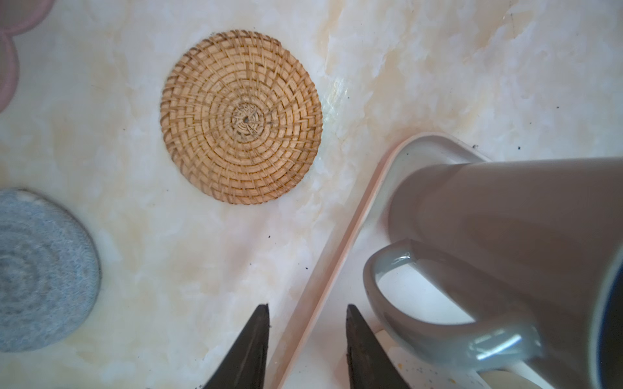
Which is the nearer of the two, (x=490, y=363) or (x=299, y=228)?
(x=490, y=363)

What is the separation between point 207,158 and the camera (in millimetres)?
150

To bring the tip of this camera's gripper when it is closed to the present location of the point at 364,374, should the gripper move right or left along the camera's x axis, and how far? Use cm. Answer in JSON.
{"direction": "right", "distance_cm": 1.8}

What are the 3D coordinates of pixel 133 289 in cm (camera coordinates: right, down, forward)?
(-12.5, 6.8, 15.8)

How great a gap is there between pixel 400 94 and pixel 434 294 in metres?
0.15

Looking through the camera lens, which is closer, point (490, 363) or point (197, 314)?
point (490, 363)

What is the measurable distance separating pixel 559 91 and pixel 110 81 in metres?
0.33

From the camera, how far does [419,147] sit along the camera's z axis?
162 mm

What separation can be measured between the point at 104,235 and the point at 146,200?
37 mm

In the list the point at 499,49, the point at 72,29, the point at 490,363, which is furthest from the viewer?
the point at 499,49

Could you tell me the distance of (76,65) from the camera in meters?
0.14

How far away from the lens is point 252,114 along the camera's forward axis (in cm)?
14.9

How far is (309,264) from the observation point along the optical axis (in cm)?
16.6

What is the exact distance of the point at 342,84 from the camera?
0.514 feet

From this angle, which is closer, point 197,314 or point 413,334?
point 413,334

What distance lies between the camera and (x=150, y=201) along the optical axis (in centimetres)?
15.3

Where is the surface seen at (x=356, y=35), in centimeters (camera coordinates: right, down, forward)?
(3.6, -10.3, 15.5)

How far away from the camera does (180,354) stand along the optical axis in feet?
0.54

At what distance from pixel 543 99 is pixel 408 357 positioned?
8.15 inches

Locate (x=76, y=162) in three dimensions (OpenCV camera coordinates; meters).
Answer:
(-0.156, -0.018, 0.147)

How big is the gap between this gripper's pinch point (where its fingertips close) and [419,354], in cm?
4.4

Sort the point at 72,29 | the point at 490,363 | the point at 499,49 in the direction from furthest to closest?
the point at 499,49, the point at 72,29, the point at 490,363

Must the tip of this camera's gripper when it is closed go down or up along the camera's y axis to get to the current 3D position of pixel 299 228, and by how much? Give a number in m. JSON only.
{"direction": "up", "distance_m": 0.024}

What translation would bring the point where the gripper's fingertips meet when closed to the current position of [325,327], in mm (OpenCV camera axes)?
(16, 49, 75)

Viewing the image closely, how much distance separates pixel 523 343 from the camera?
6.5 cm

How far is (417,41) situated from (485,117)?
0.08 meters

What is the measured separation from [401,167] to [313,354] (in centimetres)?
15.1
